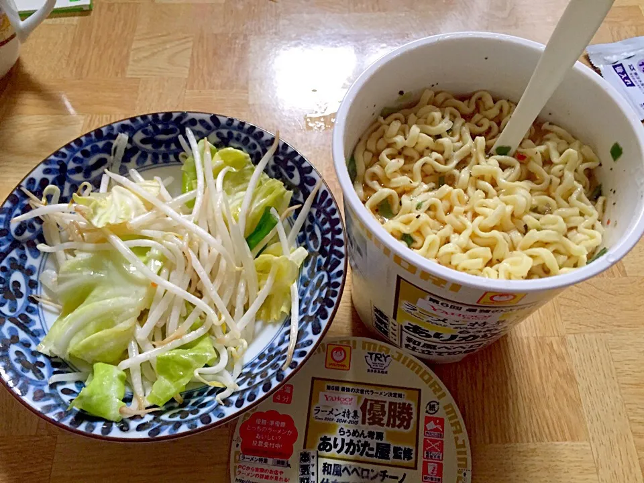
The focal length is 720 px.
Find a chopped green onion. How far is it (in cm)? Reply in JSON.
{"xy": [261, 228], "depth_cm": 36.5}
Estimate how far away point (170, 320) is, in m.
0.340
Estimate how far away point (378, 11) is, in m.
0.488
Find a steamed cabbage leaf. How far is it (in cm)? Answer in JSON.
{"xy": [96, 308], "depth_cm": 33.1}
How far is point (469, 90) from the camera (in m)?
0.334
